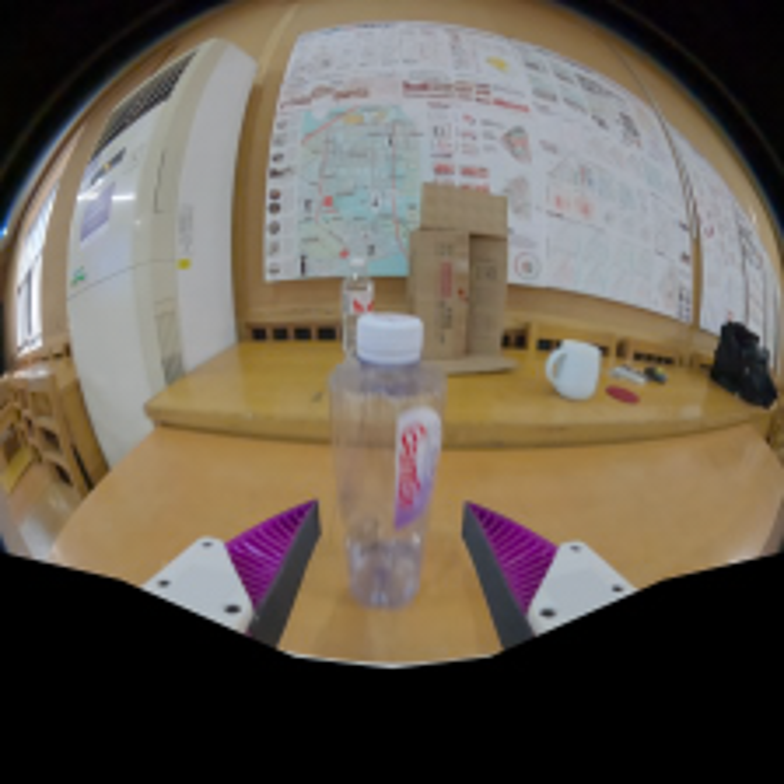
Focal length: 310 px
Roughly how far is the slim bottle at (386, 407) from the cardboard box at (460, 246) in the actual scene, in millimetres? roughly 574 millimetres
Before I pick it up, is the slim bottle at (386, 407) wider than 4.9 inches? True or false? false
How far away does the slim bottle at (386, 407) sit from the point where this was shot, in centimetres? roughly 13.6 centimetres
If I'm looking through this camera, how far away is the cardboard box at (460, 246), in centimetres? roughly 59.3 centimetres
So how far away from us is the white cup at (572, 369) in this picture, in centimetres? roughly 48.8 centimetres
